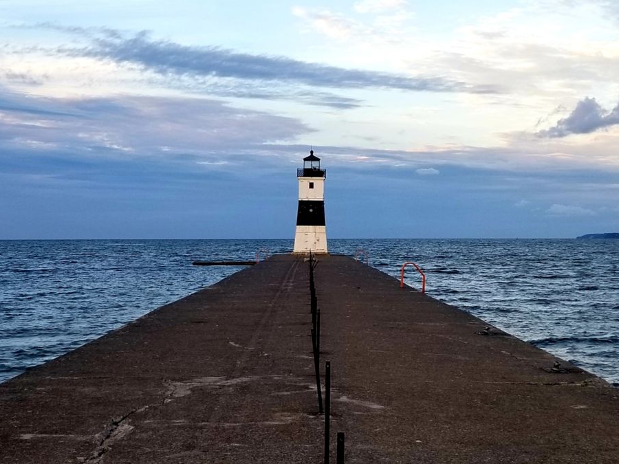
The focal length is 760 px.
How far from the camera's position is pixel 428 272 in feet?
174

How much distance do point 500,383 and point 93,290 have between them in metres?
31.2

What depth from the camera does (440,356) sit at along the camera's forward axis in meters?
10.7

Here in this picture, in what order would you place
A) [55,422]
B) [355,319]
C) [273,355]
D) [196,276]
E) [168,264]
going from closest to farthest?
[55,422]
[273,355]
[355,319]
[196,276]
[168,264]

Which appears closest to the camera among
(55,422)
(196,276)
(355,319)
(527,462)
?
(527,462)

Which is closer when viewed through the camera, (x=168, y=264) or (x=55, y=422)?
(x=55, y=422)

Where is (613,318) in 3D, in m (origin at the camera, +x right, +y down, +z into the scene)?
(10.31, 2.94, 25.72)

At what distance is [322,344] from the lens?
11.7 meters

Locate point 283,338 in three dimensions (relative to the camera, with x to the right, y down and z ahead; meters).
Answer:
(-0.42, 1.70, 12.22)

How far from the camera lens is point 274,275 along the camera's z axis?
28309mm

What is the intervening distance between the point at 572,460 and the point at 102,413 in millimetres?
4247

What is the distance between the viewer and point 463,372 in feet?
30.9

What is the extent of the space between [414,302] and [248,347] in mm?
8177

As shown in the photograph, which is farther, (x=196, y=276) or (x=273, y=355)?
(x=196, y=276)

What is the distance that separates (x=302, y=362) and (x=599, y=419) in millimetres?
4039

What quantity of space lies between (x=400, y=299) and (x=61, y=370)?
11.3 metres

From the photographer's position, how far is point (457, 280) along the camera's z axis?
144 feet

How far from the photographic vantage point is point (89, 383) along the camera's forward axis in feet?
28.6

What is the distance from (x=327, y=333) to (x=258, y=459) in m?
7.06

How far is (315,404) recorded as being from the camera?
24.9 feet

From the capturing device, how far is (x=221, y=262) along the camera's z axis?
2200 inches

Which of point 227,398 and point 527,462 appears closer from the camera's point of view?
point 527,462

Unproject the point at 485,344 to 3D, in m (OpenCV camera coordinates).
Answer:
(2.73, 1.75, 11.84)
